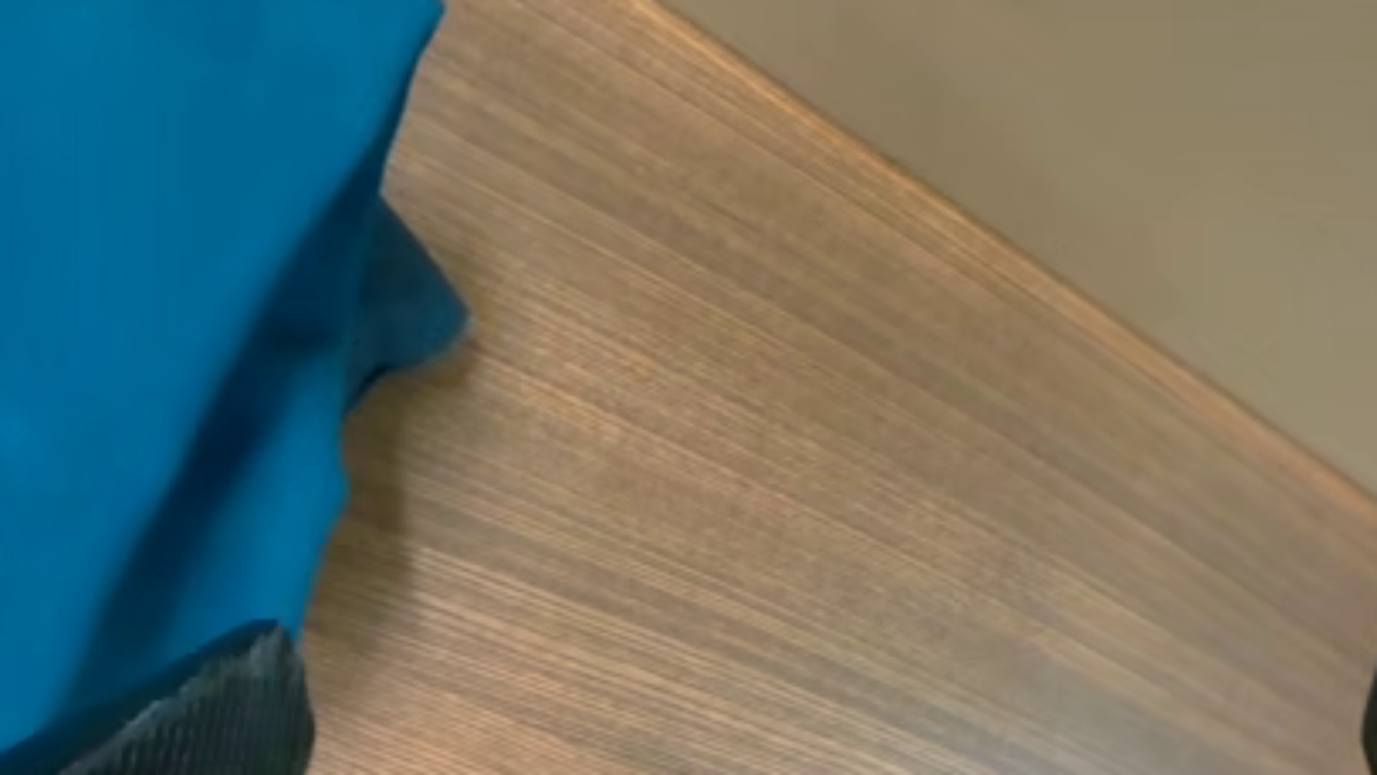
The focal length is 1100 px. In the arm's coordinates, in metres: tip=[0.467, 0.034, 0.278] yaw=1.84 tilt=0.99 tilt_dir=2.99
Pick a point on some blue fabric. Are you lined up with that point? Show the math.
Blue fabric: pixel (96, 272)
Going straight down, the gripper lands at: (329, 737)
Error right in the picture ≈ -0.076 m
Error up in the picture ≈ 0.080 m
Picture right, in the arm's axes = (cos(yaw), sin(yaw)) = (cos(1.84), sin(1.84)) = (-0.266, 0.964)
Picture up, in the arm's axes = (-sin(yaw), cos(yaw)) = (-0.964, -0.266)
Move = error right * picture right + error up * picture up = -0.076 * (-0.266, 0.964) + 0.080 * (-0.964, -0.266) = (-0.057, -0.095) m
Goal = tip + move = (0.467, 0.034) + (-0.057, -0.095) = (0.410, -0.061) m
Distance to move = sqrt((-0.057)^2 + (-0.095)^2) = 0.111 m
Lined up (within 0.02 m)? 0.111 >= 0.02, so no
